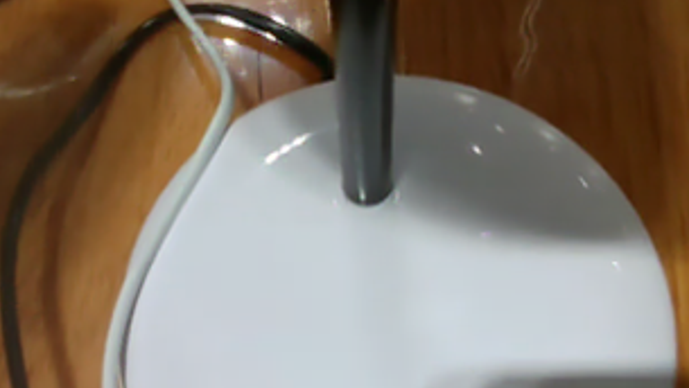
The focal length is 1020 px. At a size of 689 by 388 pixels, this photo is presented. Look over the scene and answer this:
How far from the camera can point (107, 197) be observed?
297 mm

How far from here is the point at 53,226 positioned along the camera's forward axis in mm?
293

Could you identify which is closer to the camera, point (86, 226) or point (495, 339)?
point (495, 339)

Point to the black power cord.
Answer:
(12, 267)

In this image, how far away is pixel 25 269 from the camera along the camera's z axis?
288 mm

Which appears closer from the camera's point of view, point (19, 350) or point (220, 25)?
point (19, 350)

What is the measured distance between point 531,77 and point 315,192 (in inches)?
3.30

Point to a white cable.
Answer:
(224, 102)

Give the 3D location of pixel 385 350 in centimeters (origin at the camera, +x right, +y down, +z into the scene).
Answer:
(1.0, 3.8, 25.2)

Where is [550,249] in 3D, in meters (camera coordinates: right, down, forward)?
(0.051, 0.014, 0.264)

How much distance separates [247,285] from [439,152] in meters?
0.062

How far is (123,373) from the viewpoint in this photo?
0.831 ft

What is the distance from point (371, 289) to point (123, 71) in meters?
0.112

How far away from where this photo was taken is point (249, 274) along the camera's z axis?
26.0cm

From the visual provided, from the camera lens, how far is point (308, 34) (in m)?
0.317

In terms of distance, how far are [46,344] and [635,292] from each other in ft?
0.516

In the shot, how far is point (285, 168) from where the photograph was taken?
270 millimetres

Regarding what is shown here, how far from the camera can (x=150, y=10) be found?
1.050ft

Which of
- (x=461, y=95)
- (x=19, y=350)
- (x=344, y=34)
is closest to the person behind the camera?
(x=344, y=34)
